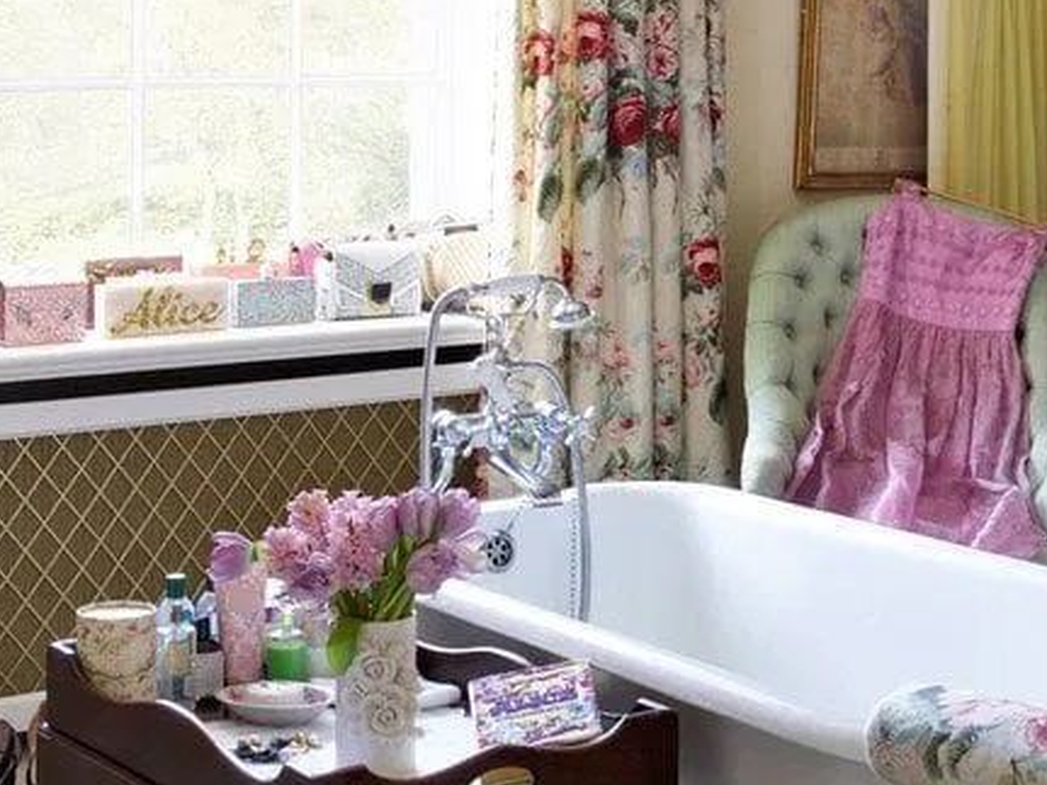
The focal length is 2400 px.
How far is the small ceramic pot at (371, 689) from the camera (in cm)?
274.6
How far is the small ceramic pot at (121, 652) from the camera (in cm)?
299.2
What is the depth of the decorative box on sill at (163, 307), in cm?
439.3
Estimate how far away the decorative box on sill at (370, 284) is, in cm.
464.1
